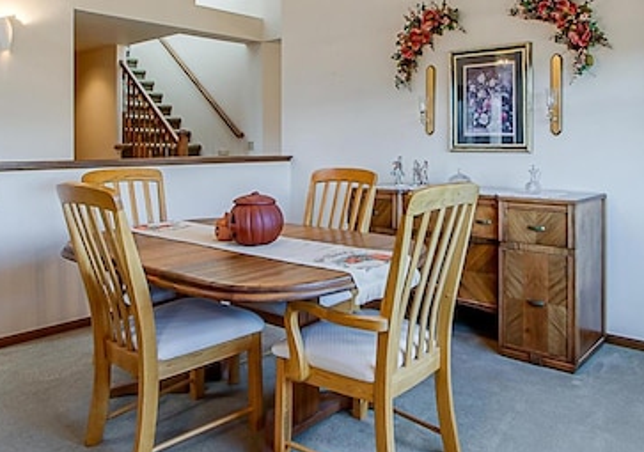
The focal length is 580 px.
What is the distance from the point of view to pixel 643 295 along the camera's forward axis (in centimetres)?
306

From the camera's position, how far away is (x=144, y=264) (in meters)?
2.17

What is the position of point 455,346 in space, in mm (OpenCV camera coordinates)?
(766, 681, 3359)

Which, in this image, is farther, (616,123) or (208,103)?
(208,103)

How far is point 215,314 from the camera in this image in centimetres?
239

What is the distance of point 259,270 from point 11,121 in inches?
159

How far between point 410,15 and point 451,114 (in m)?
0.78

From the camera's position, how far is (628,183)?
9.95ft

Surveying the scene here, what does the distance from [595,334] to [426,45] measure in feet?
6.97

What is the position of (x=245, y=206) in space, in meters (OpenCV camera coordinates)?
(-0.30, -0.09, 2.47)

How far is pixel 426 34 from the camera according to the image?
150 inches

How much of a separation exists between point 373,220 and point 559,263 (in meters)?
1.27

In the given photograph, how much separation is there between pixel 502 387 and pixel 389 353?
3.87 ft

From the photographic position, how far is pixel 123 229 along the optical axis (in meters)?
1.93

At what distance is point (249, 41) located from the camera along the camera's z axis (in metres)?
6.88

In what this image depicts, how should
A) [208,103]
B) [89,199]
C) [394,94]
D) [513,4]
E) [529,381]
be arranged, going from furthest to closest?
[208,103]
[394,94]
[513,4]
[529,381]
[89,199]

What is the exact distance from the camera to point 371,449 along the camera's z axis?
2291 mm

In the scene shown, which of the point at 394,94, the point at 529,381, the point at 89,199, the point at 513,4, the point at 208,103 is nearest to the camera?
the point at 89,199

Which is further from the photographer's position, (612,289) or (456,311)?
(456,311)

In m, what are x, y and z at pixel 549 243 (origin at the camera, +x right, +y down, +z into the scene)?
(1.17, 0.09, 2.91)

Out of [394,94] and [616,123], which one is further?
[394,94]

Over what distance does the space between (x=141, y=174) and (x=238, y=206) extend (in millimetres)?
1005

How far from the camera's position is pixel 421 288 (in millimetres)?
1909
